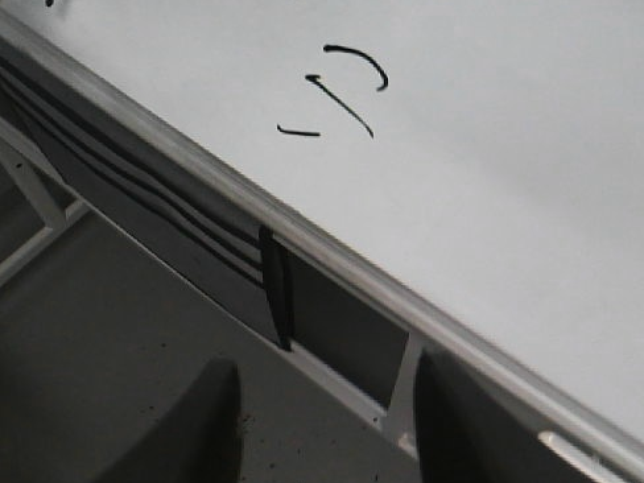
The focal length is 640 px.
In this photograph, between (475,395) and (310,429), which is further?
(310,429)

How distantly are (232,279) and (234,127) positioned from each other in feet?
0.94

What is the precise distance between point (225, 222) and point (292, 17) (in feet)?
0.79

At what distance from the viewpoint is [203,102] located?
39.7 cm

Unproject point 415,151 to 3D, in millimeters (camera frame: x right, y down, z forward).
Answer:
(48, -46, 329)

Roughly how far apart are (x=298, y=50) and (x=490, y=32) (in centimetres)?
10.7

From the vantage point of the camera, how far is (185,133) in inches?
16.30

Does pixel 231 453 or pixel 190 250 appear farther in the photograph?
pixel 190 250

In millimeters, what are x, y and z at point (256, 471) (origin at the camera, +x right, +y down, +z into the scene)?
(-112, 394, 1126)

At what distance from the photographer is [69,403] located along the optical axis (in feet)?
3.97

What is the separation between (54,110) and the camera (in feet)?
2.08

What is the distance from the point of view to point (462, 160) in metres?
0.32

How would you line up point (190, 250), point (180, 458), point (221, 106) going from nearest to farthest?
point (180, 458) → point (221, 106) → point (190, 250)

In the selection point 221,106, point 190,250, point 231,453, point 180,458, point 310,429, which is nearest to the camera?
point 180,458

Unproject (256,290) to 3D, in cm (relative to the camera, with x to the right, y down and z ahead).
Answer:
(-6.3, 4.8, 62.8)

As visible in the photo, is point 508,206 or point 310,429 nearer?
point 508,206

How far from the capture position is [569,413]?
0.33 m

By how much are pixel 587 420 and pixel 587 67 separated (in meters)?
0.17

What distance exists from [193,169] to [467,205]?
0.596ft

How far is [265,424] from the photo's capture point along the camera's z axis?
1.17 metres

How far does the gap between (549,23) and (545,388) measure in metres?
0.18

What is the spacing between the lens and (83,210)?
1.32 metres

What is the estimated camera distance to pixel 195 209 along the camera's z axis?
57.2cm
